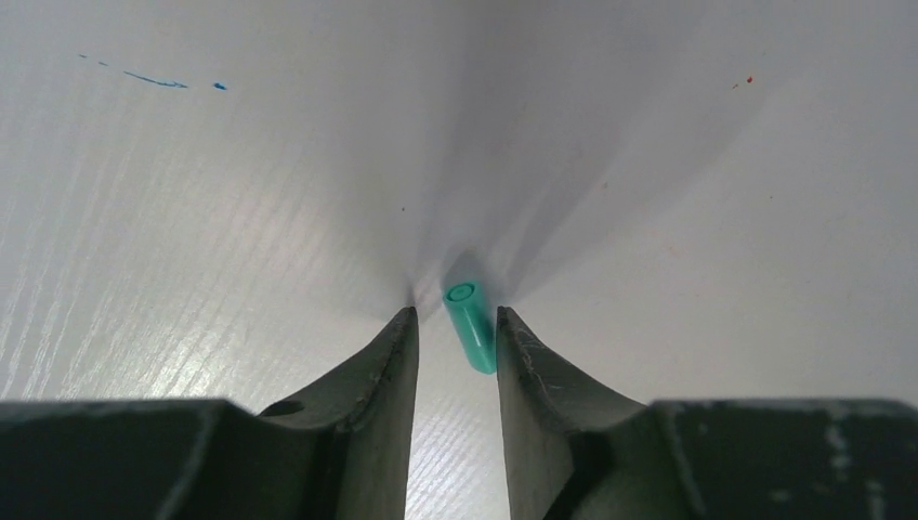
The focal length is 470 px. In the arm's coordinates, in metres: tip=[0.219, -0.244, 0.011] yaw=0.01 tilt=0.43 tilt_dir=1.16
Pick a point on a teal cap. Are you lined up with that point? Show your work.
Teal cap: pixel (463, 298)
Going straight down, the gripper lands at: (456, 316)
Error right in the picture ≈ 0.002 m
Error up in the picture ≈ 0.006 m
Picture right, in the arm's axes = (cos(yaw), sin(yaw)) = (cos(0.01), sin(0.01)) = (1.000, 0.010)
Picture up, in the arm's axes = (-sin(yaw), cos(yaw)) = (-0.010, 1.000)
Move = error right × picture right + error up × picture up = 0.002 × (1.000, 0.010) + 0.006 × (-0.010, 1.000) = (0.002, 0.006) m
Target = tip + move = (0.219, -0.244) + (0.002, 0.006) = (0.221, -0.238) m
Length of the move = √(0.002² + 0.006²) = 0.006 m
Lined up (within 0.02 m)? 0.006 < 0.02, so yes
